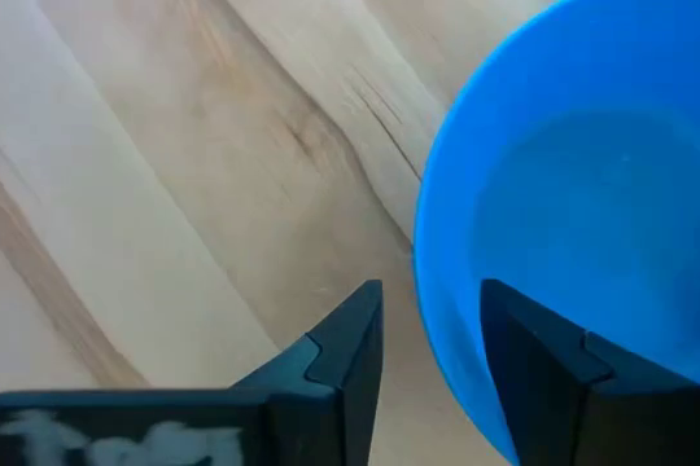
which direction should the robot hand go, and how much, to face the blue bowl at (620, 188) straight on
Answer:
Shift it 2.3 in right and 0.8 in up.
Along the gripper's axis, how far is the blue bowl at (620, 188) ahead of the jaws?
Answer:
1.4 in ahead.
